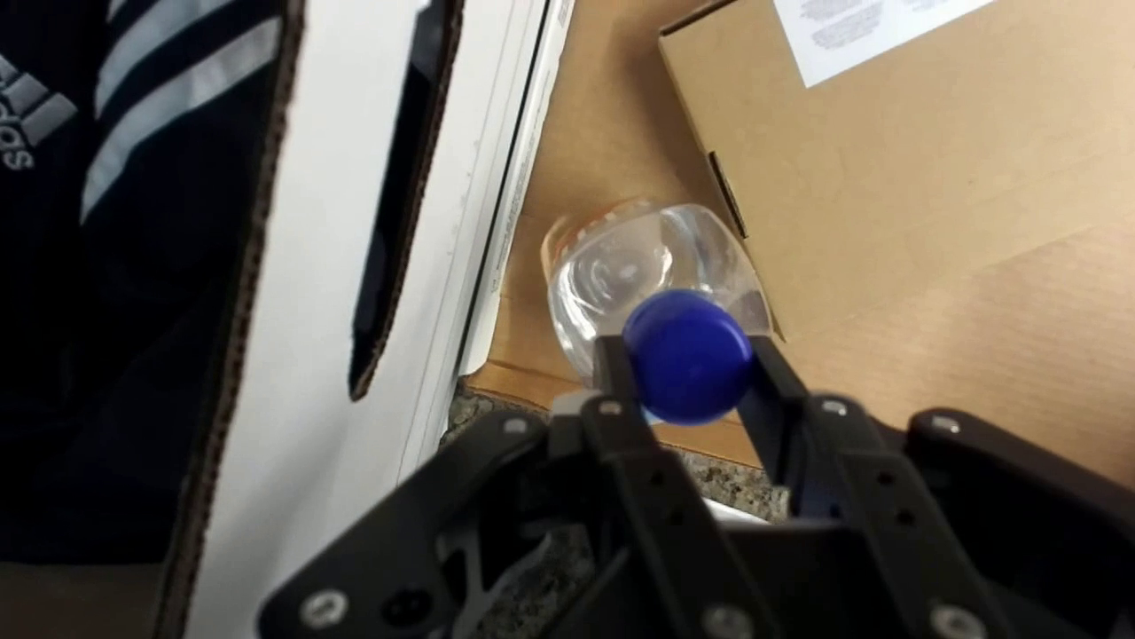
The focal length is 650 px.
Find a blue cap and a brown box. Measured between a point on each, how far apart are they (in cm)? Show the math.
Blue cap: at (684, 338), depth ≈ 14.9 cm
Brown box: at (904, 171), depth ≈ 30.1 cm
Difference across the image ≈ 14.8 cm
Depth difference = 30.1 − 14.9 = 15.2 cm
Total distance = √(difference across the image² + depth difference²) = √(14.8² + 15.2²) = 21.2 cm
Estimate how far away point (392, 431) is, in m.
0.21
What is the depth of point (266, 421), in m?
0.10
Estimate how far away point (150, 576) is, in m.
0.23
